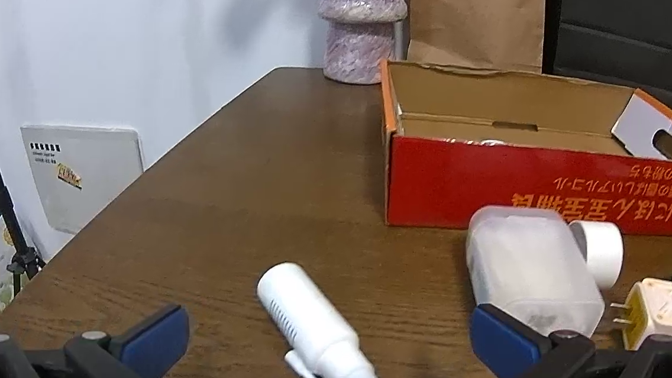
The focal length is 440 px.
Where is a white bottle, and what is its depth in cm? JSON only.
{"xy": [309, 321], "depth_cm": 20.2}
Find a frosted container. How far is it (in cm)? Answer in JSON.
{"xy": [522, 254], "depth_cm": 22.2}
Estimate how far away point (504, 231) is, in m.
0.238
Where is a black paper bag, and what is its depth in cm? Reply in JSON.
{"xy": [627, 6], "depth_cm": 47.7}
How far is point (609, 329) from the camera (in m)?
0.219
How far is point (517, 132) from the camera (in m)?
0.479
